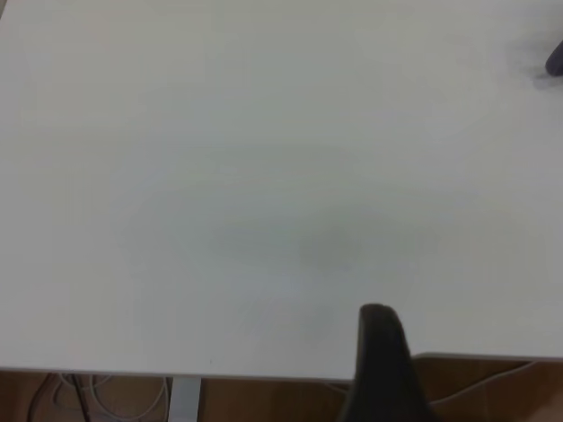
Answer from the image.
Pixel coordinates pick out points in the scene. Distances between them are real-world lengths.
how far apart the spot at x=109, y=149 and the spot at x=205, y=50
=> The distance is about 153 mm.
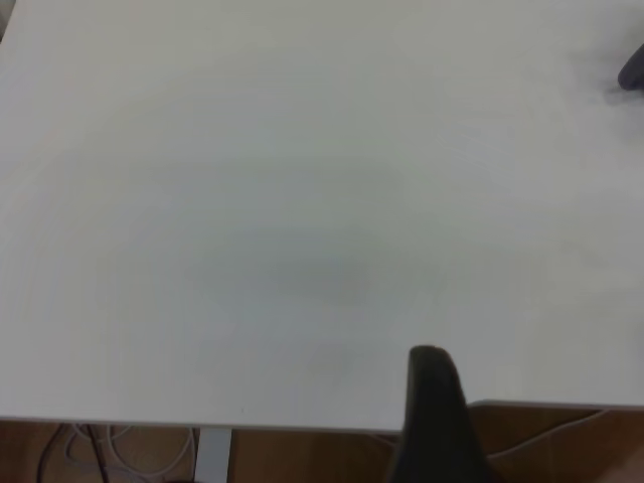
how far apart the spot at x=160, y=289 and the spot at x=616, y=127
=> The distance is about 431 mm.
